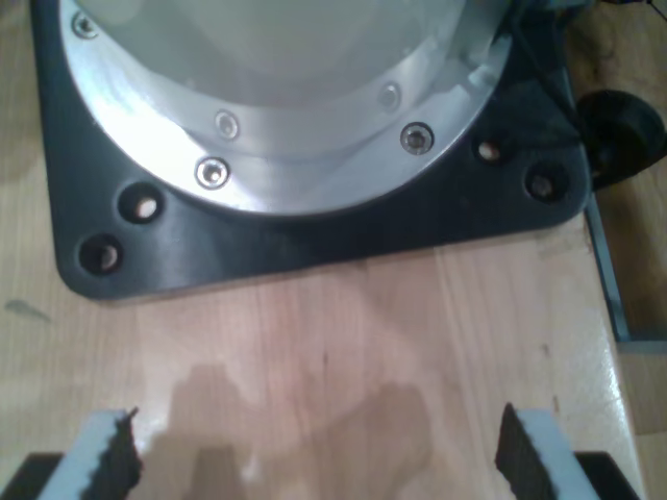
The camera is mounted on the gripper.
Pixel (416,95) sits 16cm from the camera.
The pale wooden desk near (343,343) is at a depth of 17cm.
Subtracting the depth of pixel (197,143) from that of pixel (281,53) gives -5cm.
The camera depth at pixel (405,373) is 17cm.
